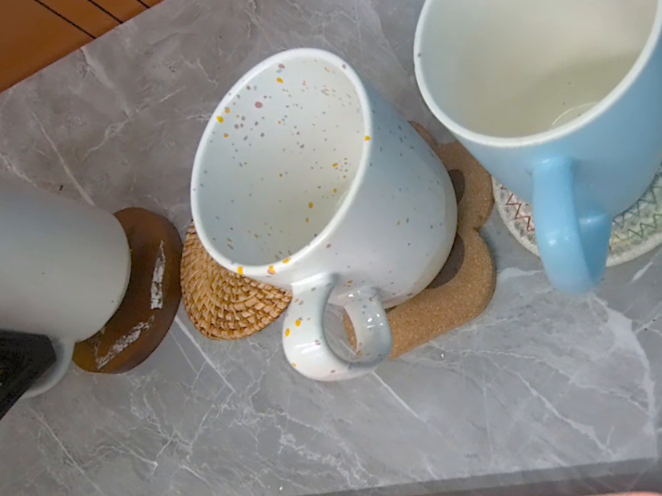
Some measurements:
[request] I'm checking: the spot at pixel x=171, y=488 further than 5.9 inches from the camera?
[reply] Yes.
[request] I'm checking: the spot at pixel x=281, y=411 further than 5.7 inches from the camera?
[reply] Yes.
[request] I'm checking: the spot at pixel x=471, y=328 further than 7.1 inches from the camera?
[reply] Yes.
